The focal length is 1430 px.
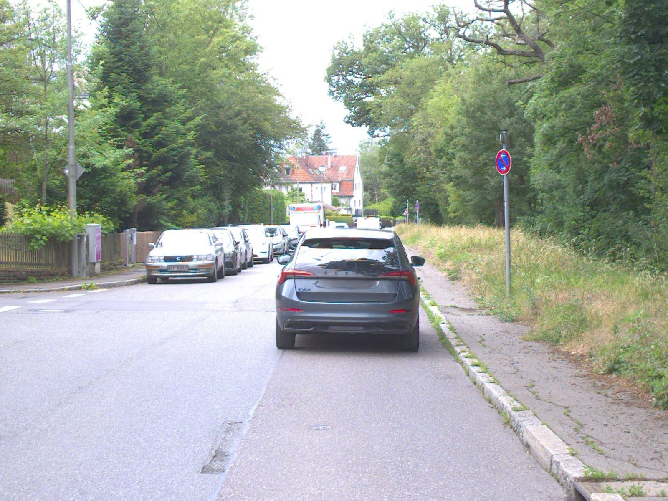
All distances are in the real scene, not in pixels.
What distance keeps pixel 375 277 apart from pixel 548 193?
4637 cm

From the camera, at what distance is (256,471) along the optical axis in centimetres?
888

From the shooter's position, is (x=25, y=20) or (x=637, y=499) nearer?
(x=637, y=499)

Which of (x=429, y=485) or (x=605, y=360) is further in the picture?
(x=605, y=360)

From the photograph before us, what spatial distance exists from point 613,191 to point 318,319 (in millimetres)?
28214

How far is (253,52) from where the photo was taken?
74347 millimetres

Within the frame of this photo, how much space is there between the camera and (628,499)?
756 cm

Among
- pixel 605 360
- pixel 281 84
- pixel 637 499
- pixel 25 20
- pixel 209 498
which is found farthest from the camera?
pixel 281 84

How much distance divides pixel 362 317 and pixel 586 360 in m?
2.51

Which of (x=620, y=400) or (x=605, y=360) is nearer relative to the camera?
(x=620, y=400)

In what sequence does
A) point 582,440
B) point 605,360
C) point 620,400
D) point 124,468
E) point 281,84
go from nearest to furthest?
1. point 124,468
2. point 582,440
3. point 620,400
4. point 605,360
5. point 281,84

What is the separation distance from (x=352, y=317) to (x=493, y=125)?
158ft

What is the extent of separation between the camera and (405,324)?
52.6ft

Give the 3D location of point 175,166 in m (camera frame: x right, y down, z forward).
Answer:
(-5.72, -3.00, 51.59)

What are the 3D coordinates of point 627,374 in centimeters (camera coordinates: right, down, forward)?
(280, 117, 1364)

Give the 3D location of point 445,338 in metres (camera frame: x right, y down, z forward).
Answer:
(1.52, 1.19, 19.47)

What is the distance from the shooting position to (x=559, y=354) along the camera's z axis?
1626 centimetres

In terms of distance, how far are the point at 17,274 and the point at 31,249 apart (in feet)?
2.55

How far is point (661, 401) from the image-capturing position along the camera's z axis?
38.9 ft

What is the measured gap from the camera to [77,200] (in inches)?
1645

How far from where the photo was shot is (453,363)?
16.0 metres

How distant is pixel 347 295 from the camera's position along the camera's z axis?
1603 cm

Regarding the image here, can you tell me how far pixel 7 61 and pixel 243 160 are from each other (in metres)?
36.7
